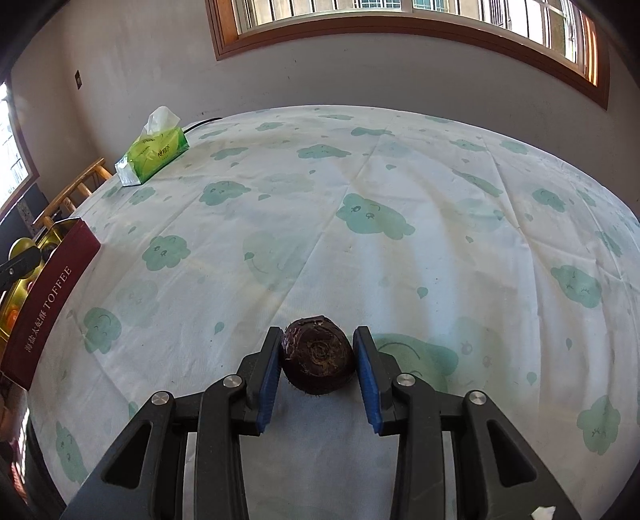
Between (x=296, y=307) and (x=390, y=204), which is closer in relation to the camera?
(x=296, y=307)

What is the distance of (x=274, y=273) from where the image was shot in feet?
0.53

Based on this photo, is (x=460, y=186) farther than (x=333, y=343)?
Yes

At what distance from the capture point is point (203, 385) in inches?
4.56

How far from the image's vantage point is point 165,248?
0.650 feet

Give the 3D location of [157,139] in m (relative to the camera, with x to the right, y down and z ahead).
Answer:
(-0.300, -0.247, 0.336)

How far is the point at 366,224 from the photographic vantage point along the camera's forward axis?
0.603ft

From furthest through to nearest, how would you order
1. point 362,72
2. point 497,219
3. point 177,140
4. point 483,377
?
point 362,72
point 177,140
point 497,219
point 483,377

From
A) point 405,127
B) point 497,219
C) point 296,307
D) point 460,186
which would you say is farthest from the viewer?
point 405,127

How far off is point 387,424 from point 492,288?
0.400 feet

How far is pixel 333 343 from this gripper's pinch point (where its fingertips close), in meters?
0.03

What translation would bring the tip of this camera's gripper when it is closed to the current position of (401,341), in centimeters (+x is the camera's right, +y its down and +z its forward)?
(4.3, 0.0, -0.7)

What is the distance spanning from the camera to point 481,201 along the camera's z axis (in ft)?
0.62

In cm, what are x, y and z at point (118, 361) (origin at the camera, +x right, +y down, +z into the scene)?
(-14.7, 6.5, 12.6)

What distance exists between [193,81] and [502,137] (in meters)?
1.25

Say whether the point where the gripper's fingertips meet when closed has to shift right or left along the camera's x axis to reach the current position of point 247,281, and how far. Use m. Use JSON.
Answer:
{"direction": "left", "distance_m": 0.049}

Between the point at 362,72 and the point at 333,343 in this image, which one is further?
the point at 362,72

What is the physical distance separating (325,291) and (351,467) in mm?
100

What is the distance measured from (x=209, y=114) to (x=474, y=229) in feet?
4.07

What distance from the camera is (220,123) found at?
1.646 ft

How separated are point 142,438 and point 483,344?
0.523 ft

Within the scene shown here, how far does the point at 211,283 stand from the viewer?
0.16 m

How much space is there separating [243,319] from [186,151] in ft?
1.41

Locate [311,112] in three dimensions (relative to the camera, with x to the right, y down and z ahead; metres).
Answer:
(-0.015, -0.326, 0.427)

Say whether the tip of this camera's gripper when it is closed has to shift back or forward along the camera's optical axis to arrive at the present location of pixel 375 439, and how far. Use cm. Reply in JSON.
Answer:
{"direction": "back", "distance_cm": 3.7}

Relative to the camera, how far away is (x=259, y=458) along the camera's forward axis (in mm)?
90

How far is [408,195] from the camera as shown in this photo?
20.4 centimetres
